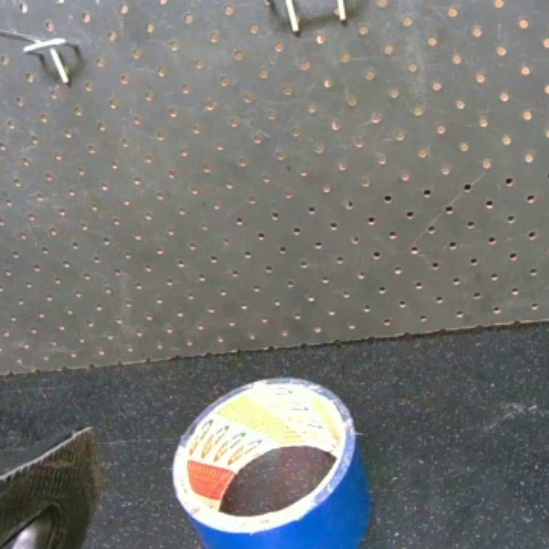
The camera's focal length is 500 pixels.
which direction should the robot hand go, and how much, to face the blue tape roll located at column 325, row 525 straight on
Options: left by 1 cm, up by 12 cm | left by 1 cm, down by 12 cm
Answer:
left by 1 cm, down by 12 cm
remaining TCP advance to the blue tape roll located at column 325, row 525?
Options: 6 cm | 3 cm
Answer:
6 cm
